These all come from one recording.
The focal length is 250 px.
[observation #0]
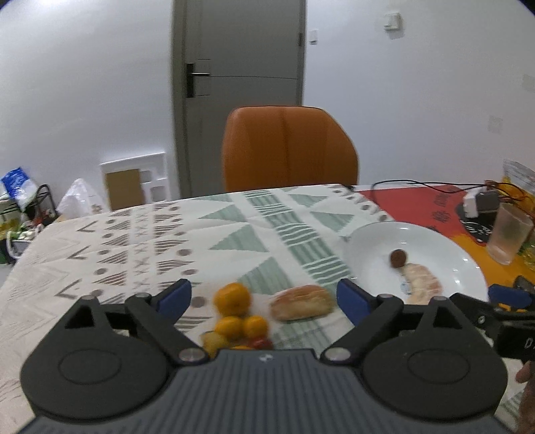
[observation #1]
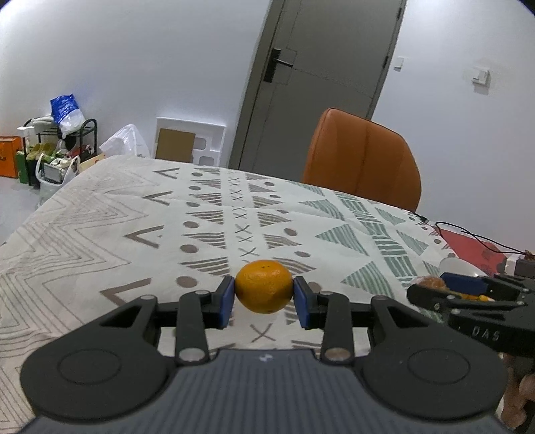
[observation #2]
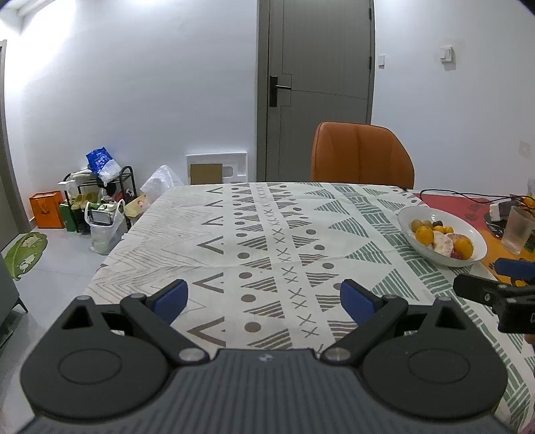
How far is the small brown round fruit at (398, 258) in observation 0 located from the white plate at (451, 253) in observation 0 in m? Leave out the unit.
0.095
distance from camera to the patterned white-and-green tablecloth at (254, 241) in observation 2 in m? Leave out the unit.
0.410
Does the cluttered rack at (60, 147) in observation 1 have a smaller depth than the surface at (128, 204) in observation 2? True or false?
true
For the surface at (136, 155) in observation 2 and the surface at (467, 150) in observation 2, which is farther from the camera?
surface at (136, 155) in observation 2
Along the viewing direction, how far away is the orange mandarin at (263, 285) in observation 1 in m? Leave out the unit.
0.137
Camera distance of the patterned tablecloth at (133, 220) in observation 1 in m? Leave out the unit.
0.258
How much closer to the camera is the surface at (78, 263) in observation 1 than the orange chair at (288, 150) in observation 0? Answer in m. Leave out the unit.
0.594
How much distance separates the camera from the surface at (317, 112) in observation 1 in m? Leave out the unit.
1.504
